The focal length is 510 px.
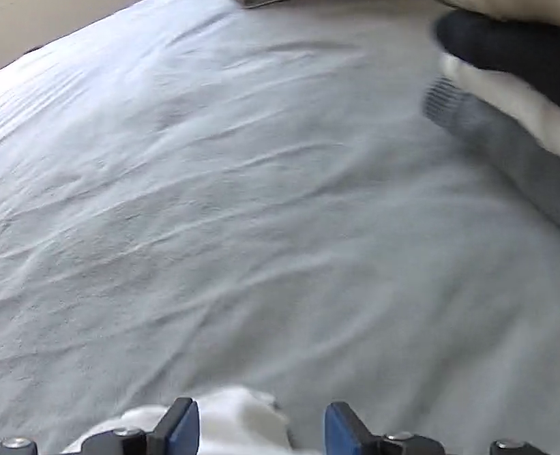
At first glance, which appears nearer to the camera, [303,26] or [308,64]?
[308,64]

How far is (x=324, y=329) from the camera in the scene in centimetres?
22.3

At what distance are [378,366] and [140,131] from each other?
35.7cm

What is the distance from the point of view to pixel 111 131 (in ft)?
1.651

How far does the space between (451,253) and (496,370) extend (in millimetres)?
71

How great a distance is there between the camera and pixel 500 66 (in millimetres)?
199

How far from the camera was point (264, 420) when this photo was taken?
0.189m

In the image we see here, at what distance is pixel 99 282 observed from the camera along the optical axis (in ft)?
0.991

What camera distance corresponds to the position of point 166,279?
28.4 cm

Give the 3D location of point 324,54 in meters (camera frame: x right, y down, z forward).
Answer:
(0.044, -0.171, 0.479)

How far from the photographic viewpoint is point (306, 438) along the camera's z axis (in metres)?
0.181

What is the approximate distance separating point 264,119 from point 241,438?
0.276 m

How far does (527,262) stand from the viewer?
0.218m

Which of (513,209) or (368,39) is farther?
(368,39)

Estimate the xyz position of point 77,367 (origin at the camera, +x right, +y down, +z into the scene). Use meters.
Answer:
(-0.108, 0.072, 0.247)

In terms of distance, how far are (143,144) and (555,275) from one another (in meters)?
0.356

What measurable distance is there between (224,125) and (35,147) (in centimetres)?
29.4

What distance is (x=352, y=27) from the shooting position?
0.523 metres

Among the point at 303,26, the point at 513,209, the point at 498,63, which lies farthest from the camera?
the point at 303,26

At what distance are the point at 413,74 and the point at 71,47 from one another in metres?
0.965

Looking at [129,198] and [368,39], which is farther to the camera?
[368,39]

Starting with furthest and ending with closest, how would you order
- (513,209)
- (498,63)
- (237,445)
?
(513,209), (498,63), (237,445)

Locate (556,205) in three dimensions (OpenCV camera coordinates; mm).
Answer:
(135, -14, 223)
